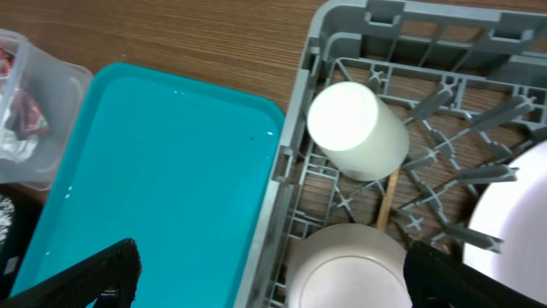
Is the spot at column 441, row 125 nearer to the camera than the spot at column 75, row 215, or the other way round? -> the spot at column 441, row 125
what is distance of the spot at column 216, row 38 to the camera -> 37.2 centimetres
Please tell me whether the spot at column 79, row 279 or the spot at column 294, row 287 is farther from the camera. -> the spot at column 294, row 287
